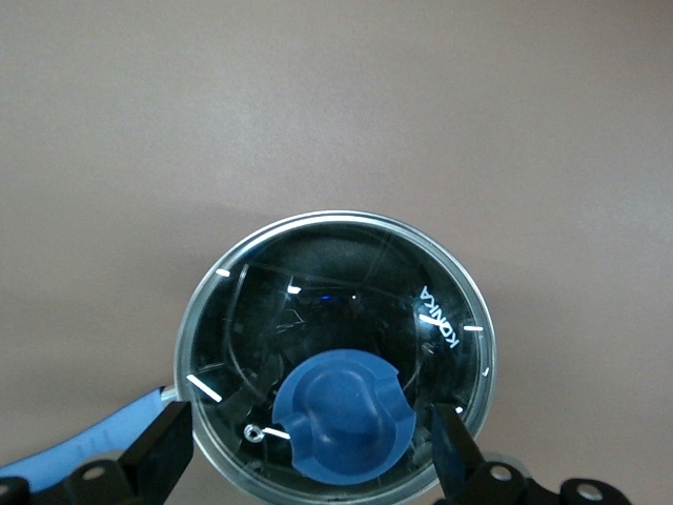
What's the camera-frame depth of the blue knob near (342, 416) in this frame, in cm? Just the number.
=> 17.4
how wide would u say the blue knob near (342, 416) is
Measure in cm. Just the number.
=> 5.3
